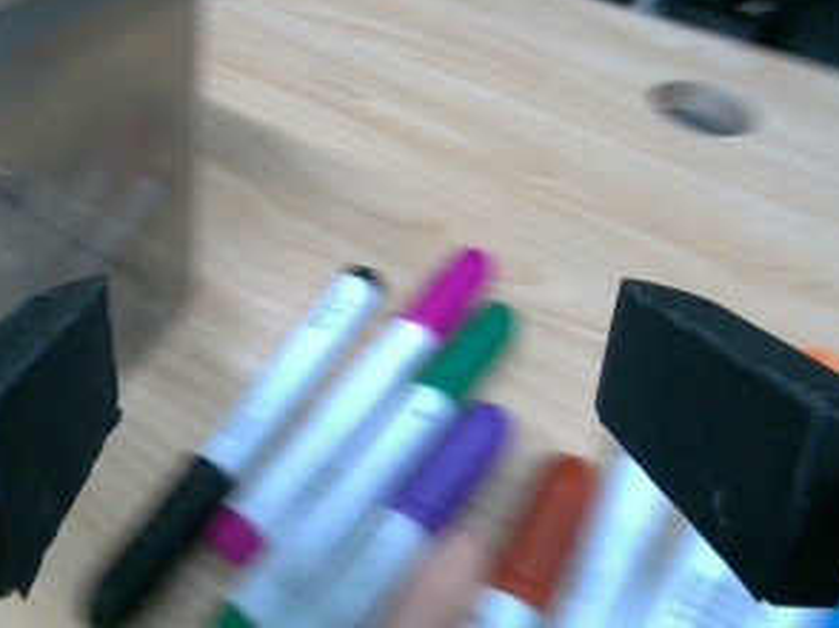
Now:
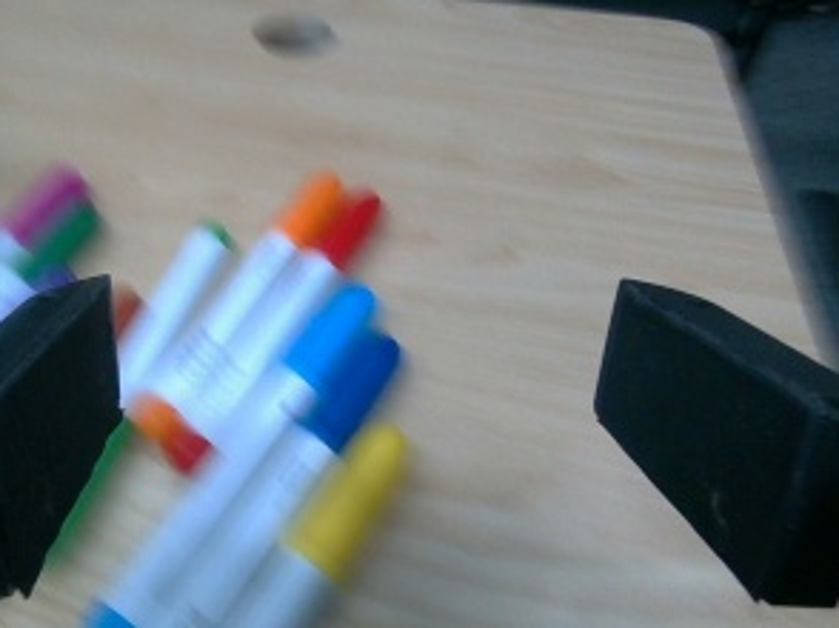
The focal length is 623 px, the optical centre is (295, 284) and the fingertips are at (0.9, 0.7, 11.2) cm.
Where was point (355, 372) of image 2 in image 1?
out of view
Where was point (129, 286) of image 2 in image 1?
[569, 446]
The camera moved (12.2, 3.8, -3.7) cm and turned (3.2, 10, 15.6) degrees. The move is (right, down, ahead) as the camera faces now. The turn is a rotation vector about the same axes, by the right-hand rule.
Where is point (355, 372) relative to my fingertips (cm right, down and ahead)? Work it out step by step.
In image 1: out of view, so can't triangulate
Estimated depth ≈ 19.6 cm
Right of the camera = (x − centre x) × depth ÷ focal length = (355 − 295) × 19.6 ÷ 623 = 1.9 cm
Down from the camera = (y − centre y) × depth ÷ focal length = (372 − 284) × 19.6 ÷ 623 = 2.8 cm
Offset = (right, down, depth) − fingertips = (1.9, 2.8, 19.6) − (0.9, 0.7, 11.2) = (1.0, 2.1, 8.4) cm
Between the fingers? no
